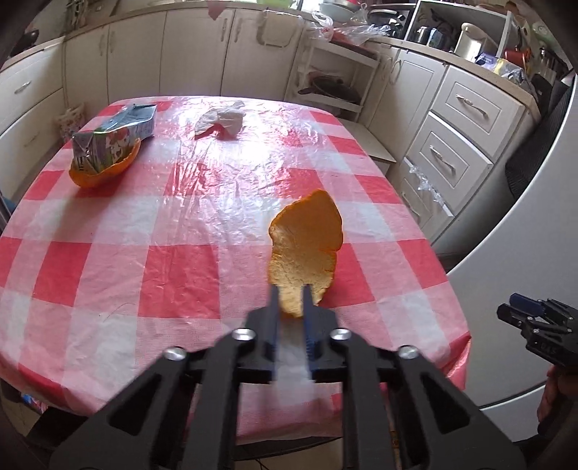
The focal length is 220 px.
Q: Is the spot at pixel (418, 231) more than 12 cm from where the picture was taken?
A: Yes.
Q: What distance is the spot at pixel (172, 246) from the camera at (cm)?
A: 14.6 cm.
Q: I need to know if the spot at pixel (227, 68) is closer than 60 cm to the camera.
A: No.
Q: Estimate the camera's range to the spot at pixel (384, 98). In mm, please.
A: 828 mm.
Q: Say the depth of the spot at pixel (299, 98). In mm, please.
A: 899 mm.
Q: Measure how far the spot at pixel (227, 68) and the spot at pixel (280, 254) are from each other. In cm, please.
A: 123.4 cm.
